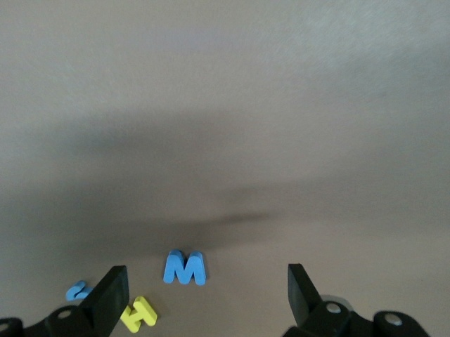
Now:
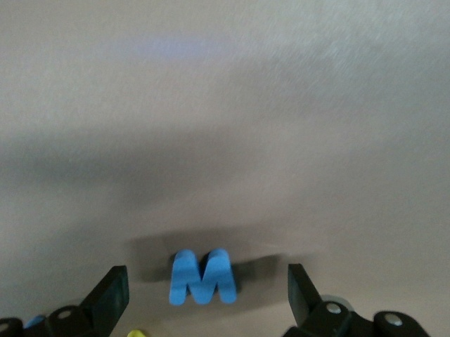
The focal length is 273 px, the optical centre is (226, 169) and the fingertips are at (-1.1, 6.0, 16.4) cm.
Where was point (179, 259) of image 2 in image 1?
[171, 255]
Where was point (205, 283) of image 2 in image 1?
[186, 271]
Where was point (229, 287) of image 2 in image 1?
[201, 275]
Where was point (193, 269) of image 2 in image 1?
[179, 263]
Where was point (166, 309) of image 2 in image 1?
[160, 284]
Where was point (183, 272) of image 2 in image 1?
[173, 263]
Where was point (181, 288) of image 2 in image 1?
[171, 273]
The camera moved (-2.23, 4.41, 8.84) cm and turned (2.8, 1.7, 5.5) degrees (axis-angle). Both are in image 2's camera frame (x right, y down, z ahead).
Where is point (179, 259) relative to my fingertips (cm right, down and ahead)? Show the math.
Match in image 1: (171, 255)
Lens distortion: small
Corrected for the turn = (171, 255) rotated by (-2.8, -1.7, -5.5) degrees = (171, 276)
Disparity in y = 276 − 259 = 17 px
Pixels from centre = 276 − 169 = 107 px
Depth = (focal length × move down − pixels from centre × move ahead) ÷ disparity = (273 × 4.41 − 107 × 8.84) ÷ 17 = (1203.93 − 945.88) ÷ 17 = 258.05 ÷ 17 = 15.2 cm
Right of the camera = (x − centre x) × depth ÷ focal length = (179 − 226) × 15.2 ÷ 273 = -2.6 cm
Down from the camera = (y − centre y) × depth ÷ focal length = (259 − 169) × 15.2 ÷ 273 = 5.0 cm
Offset = (right, down, depth) − fingertips = (-2.6, 5.0, 15.2) − (-1.1, 6.0, 16.4) = (-1.5, -1.0, -1.2) cm
Between the fingers? maybe
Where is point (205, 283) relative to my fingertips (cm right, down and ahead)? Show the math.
Match in image 1: (186, 271)
Lens distortion: small
Corrected for the turn = (186, 271) rotated by (-2.8, -1.7, -5.5) degrees = (188, 291)
Disparity in x = 188 − 205 = -17 px
Pixels from centre = 188 − 226 = -38 px
Depth = (focal length × move right − pixels from centre × move ahead) ÷ disparity = (273 × (-2.23) − (-38) × 8.84) ÷ (-17) = (-608.79 − (-335.92)) ÷ (-17) = -272.87 ÷ (-17) = 16.1 cm
Right of the camera = (x − centre x) × depth ÷ focal length = (205 − 226) × 16.1 ÷ 273 = -1.2 cm
Down from the camera = (y − centre y) × depth ÷ focal length = (283 − 169) × 16.1 ÷ 273 = 6.7 cm
Offset = (right, down, depth) − fingertips = (-1.2, 6.7, 16.1) − (-1.1, 6.0, 16.4) = (-0.1, 0.7, -0.3) cm
Between the fingers? yes
